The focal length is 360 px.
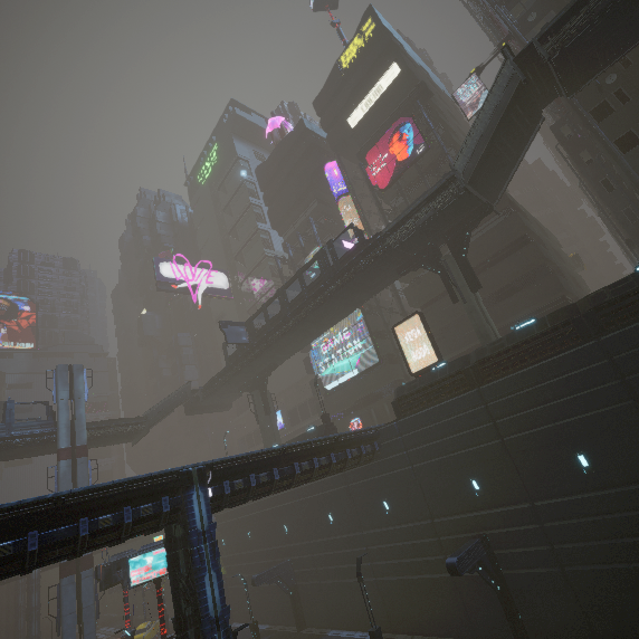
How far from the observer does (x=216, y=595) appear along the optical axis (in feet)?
44.2

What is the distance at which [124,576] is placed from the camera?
75.5 feet

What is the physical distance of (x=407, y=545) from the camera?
2142cm

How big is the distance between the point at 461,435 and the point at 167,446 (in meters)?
75.6

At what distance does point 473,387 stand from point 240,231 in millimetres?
59916

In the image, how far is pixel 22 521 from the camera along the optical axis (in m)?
11.3

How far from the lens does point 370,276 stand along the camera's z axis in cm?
2837

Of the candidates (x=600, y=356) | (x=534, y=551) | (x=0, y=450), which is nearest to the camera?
(x=600, y=356)

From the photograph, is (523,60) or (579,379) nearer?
(579,379)

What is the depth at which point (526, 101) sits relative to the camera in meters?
21.2

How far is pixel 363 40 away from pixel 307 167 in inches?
592

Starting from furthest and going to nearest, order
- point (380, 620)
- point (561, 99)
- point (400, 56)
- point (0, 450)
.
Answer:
point (400, 56) > point (0, 450) > point (561, 99) > point (380, 620)

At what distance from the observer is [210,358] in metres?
78.5

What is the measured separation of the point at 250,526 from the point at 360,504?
1516cm

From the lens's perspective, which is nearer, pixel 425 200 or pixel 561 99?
pixel 425 200

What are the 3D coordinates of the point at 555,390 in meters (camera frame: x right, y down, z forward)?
(11.22, 3.38, 16.42)

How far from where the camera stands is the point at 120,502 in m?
13.1

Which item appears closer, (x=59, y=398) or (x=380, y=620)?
(x=380, y=620)

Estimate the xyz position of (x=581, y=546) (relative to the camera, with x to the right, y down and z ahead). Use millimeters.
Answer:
(11710, 10166, 15121)

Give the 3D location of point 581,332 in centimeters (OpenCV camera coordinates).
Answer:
(1227, 62, 1626)

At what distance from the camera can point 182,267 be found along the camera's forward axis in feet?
215

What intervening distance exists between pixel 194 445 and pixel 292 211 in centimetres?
5350

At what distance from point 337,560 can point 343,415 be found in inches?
710
